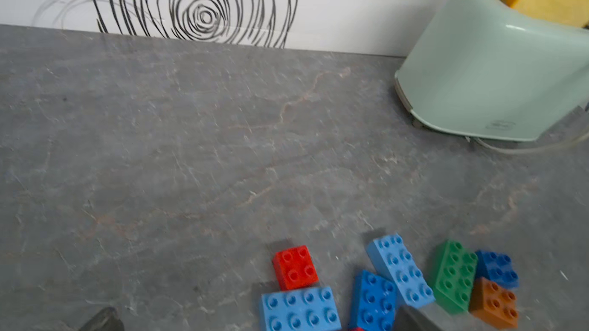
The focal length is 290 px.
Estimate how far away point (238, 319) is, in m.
0.243
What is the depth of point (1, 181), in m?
0.275
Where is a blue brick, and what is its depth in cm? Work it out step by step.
Position in the image: (299, 313)
Edge pixels: (261, 319), (335, 306)
Size in pixels = √((335 − 261)² + (319 − 306)²) = 75 px
Real size ≈ 6.4 cm
Depth = focal length × real size / size in pixels = 290 × 6.4 / 75 = 24.7 cm
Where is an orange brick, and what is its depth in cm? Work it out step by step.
Position in the image: (493, 306)
Edge pixels: (486, 322), (503, 289)
Size in pixels = √((503 − 486)² + (322 − 289)²) = 37 px
Real size ≈ 3.6 cm
Depth = focal length × real size / size in pixels = 290 × 3.6 / 37 = 28.2 cm
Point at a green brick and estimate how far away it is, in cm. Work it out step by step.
Position in the image: (456, 262)
Edge pixels: (445, 310), (459, 242)
Size in pixels = √((459 − 445)² + (310 − 242)²) = 69 px
Real size ≈ 6.8 cm
Depth = focal length × real size / size in pixels = 290 × 6.8 / 69 = 28.6 cm
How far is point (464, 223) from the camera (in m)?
0.343
